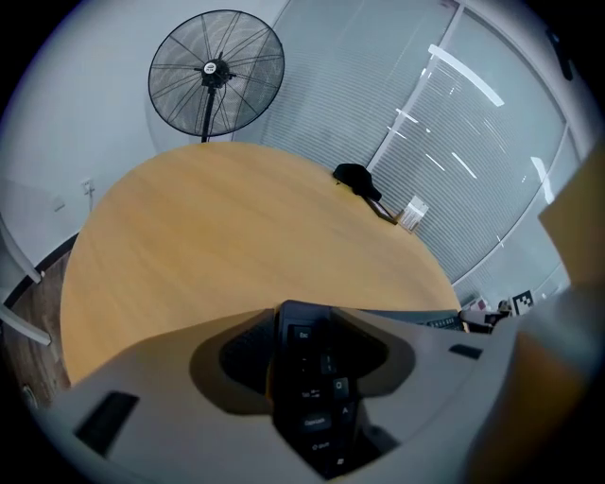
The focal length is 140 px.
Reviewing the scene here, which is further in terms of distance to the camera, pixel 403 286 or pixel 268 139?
pixel 268 139

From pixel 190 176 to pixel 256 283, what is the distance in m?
0.217

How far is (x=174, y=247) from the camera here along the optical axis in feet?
0.352

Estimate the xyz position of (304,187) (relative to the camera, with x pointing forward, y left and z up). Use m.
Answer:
(0.344, -0.002, 0.136)

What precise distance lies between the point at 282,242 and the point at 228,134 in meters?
1.282

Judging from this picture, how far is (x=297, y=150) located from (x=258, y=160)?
0.603 meters

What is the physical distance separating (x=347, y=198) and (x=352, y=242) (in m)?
0.249

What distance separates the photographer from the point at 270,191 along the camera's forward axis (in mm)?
258

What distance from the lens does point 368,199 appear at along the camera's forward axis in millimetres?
534

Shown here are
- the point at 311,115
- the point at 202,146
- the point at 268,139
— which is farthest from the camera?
the point at 268,139

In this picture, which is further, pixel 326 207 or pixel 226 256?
pixel 326 207

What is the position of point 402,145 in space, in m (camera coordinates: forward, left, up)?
(0.595, -0.536, 0.528)

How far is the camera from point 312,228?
0.752 ft

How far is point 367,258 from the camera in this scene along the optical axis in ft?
0.781

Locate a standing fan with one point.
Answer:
(216,71)

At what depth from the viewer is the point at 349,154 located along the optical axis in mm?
736

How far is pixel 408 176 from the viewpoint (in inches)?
26.01

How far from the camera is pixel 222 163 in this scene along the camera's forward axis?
0.264 metres
